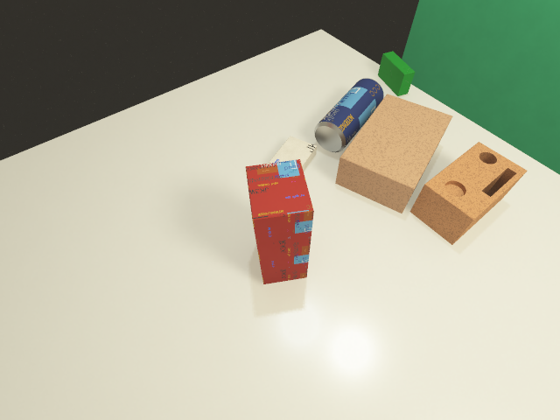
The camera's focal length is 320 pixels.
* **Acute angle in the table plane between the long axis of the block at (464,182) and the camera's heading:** 54 deg
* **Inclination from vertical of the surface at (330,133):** 1 deg
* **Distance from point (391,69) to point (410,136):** 19.4 cm
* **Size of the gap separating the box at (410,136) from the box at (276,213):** 10.0 cm
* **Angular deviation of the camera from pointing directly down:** 35 deg
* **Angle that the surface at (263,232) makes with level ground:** 90 deg
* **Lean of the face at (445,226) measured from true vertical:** 0 deg
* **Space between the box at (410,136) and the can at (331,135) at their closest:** 0.9 cm
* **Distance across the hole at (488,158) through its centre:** 2.1 cm
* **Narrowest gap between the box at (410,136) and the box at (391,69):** 7.8 cm
